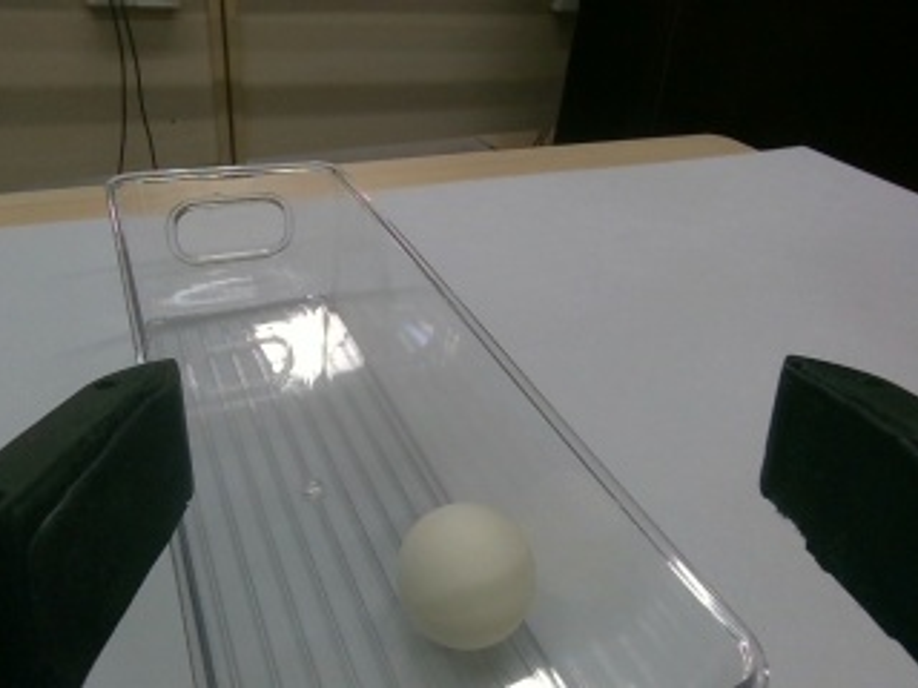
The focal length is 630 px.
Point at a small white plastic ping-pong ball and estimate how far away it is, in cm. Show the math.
Position in the image: (466, 571)
Edge pixels: (466, 505), (466, 649)
Size in pixels = 649 − 505 = 144 px
Real size ≈ 3.8 cm
Distance from the camera = focal length × real size / size in pixels = 630 × 3.8 / 144 = 16.6 cm
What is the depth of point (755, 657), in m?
0.120
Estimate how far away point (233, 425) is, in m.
0.255
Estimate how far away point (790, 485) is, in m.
0.088
